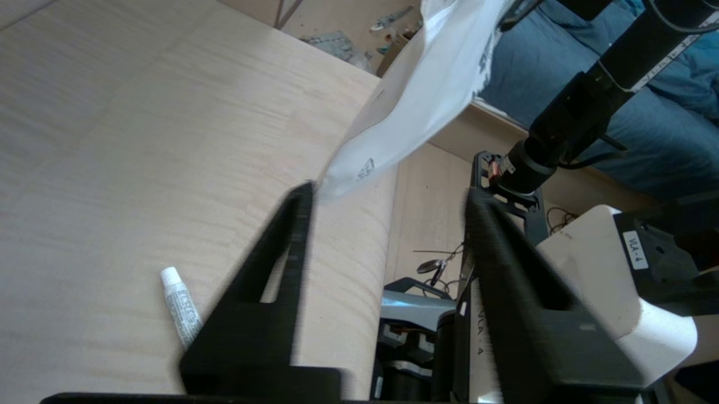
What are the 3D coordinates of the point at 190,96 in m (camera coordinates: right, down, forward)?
(-0.154, -0.099, 0.329)

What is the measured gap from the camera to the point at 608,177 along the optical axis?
161.0 centimetres

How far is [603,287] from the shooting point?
12.95 inches

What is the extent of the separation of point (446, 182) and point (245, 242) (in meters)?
1.465

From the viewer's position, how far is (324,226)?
0.988 ft

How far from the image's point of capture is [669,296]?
28.5cm

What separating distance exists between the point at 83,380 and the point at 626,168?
70.61 inches

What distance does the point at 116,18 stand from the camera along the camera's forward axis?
35.0 cm

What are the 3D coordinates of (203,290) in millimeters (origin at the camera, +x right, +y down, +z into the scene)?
(-102, 55, 235)

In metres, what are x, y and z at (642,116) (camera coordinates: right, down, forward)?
(1.062, -0.334, 1.355)

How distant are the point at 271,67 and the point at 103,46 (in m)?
0.153

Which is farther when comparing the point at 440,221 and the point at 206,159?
the point at 440,221

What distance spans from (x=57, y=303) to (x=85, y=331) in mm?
23

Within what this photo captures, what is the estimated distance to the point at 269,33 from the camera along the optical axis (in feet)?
1.420

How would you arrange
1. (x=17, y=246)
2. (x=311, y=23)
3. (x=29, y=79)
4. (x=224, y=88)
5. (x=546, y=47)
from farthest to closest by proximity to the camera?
(x=311, y=23)
(x=546, y=47)
(x=224, y=88)
(x=29, y=79)
(x=17, y=246)

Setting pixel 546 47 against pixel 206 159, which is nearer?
pixel 206 159

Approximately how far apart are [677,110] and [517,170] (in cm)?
135.6

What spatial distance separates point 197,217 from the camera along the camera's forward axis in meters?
0.265

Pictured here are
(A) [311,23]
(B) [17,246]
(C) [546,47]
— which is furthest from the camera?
(A) [311,23]

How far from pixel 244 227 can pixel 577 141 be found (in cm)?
54.7

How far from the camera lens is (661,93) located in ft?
5.005

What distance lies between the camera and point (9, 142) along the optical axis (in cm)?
24.3

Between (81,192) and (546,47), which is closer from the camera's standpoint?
(81,192)
